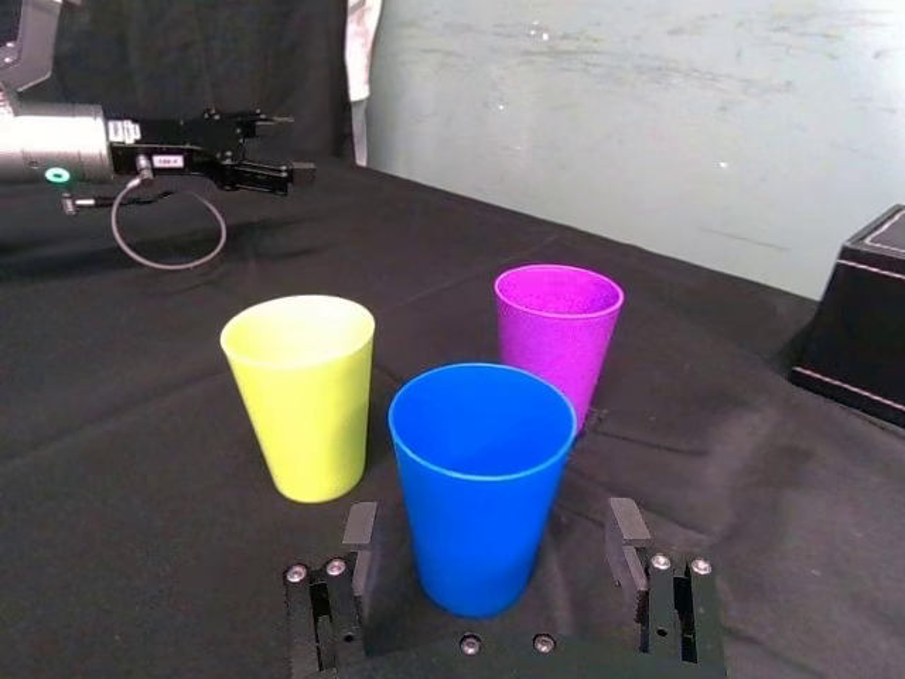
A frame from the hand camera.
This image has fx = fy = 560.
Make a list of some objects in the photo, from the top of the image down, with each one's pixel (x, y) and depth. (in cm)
- purple cup: [556, 324], 25.4 cm
- black leather box: [853, 354], 32.7 cm
- yellow cup: [300, 365], 20.8 cm
- blue cup: [482, 450], 23.8 cm

